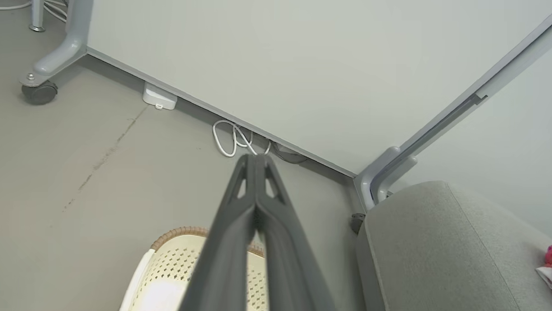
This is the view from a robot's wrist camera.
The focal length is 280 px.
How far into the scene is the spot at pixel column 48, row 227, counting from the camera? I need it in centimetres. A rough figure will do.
About 44 centimeters.
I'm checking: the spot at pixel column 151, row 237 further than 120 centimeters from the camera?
No.
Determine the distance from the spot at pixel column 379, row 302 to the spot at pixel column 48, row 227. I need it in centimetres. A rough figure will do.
About 65 centimeters.
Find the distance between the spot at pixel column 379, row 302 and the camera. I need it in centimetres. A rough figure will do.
About 59 centimeters.
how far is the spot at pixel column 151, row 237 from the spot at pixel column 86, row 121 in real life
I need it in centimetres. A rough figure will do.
About 32 centimeters.
